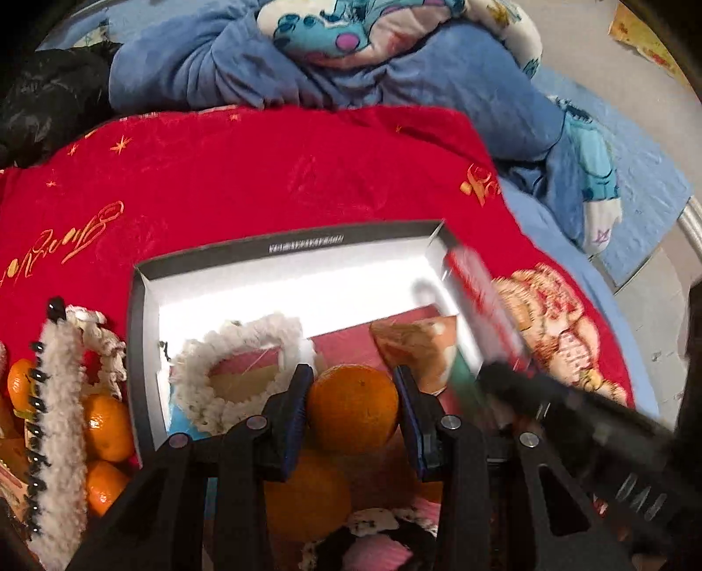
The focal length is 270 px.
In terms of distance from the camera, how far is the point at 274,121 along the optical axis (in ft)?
0.965

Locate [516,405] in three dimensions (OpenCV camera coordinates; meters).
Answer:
(0.071, 0.044, 0.094)

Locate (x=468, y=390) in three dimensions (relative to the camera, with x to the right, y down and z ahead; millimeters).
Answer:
(75, 57, 155)

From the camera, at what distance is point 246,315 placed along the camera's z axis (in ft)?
0.475

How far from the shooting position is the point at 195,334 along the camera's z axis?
0.428 feet

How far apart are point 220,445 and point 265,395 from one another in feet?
0.163

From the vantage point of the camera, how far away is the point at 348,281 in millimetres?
175

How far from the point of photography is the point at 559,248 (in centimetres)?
34.9

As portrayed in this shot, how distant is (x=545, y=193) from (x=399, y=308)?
47.6 cm

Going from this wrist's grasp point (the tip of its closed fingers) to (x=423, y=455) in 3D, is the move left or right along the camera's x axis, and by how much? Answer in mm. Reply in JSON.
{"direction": "right", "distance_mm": 21}

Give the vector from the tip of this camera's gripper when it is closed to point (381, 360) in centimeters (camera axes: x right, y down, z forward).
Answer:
(1.8, -0.1, 2.4)

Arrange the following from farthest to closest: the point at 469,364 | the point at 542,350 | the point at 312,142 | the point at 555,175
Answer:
the point at 555,175 → the point at 312,142 → the point at 542,350 → the point at 469,364

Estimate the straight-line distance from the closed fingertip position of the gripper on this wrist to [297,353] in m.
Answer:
0.030

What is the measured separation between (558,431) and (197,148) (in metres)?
0.370

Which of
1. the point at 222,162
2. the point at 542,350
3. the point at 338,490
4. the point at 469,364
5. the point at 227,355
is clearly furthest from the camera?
the point at 222,162

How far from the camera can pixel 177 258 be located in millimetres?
124

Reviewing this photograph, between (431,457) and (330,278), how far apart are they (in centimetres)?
12.6

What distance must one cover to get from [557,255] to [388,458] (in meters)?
0.408

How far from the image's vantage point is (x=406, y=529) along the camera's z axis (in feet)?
0.298

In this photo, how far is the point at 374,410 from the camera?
91mm

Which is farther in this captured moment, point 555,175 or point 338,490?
point 555,175

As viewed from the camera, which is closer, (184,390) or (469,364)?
(184,390)

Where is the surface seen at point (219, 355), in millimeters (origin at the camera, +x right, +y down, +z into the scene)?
(-69, 28, 126)

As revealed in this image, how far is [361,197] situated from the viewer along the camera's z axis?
0.244 metres

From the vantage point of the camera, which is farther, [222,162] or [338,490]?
[222,162]

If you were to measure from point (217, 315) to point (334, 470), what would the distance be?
0.103 meters

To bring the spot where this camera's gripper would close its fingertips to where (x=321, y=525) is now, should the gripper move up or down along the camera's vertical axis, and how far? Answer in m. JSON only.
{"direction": "down", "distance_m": 0.050}
